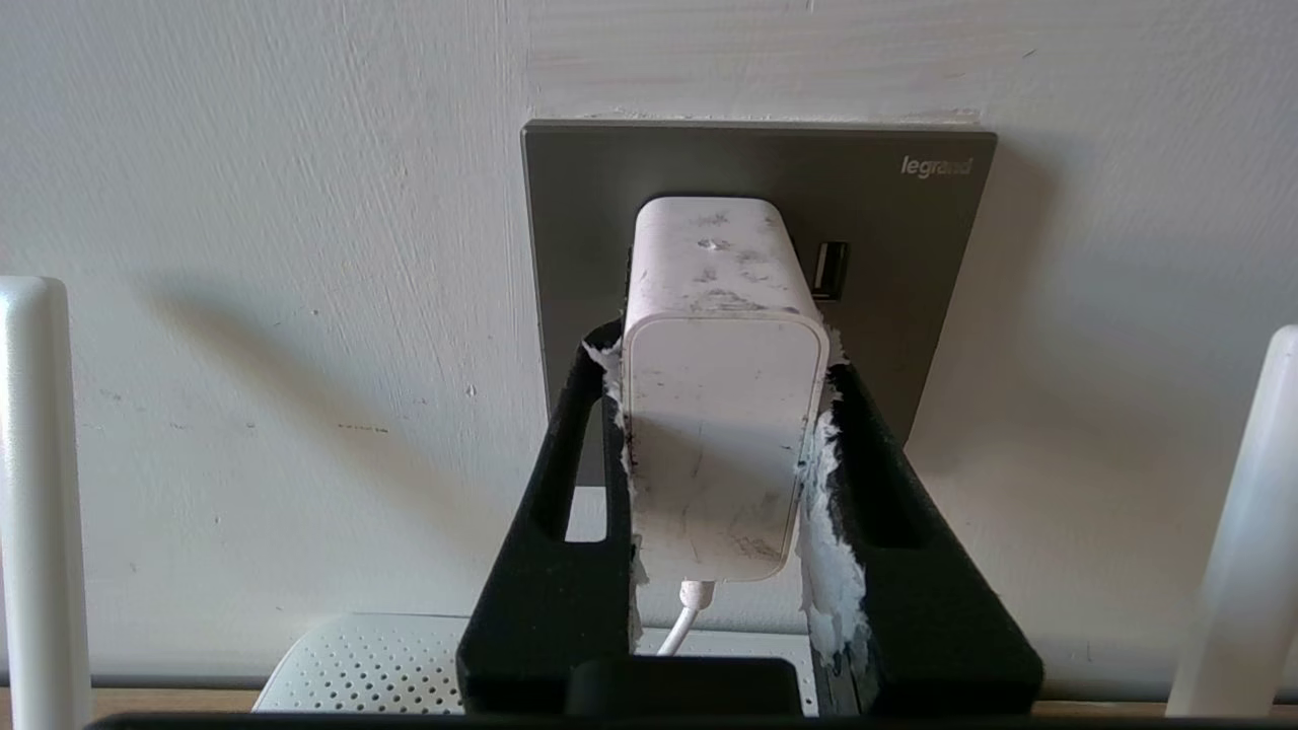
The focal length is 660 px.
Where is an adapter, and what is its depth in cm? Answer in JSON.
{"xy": [723, 447], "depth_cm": 10.6}
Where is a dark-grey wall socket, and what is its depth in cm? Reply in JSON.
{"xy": [913, 233], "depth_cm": 13.5}
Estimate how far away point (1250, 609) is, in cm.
11.1
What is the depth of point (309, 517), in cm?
19.5
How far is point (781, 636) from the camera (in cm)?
21.8
